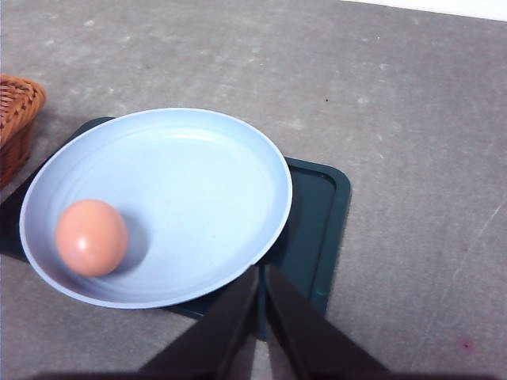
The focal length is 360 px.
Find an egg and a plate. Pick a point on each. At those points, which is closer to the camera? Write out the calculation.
Egg: pixel (92, 235), depth: about 23.1 cm
Plate: pixel (198, 184), depth: about 30.8 cm
Compare the depths: 23.1 < 30.8
Closer: egg
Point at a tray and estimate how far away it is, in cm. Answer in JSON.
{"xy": [303, 252], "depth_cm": 26.8}
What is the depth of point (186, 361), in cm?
6.8
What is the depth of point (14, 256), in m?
0.264
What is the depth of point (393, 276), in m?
0.261
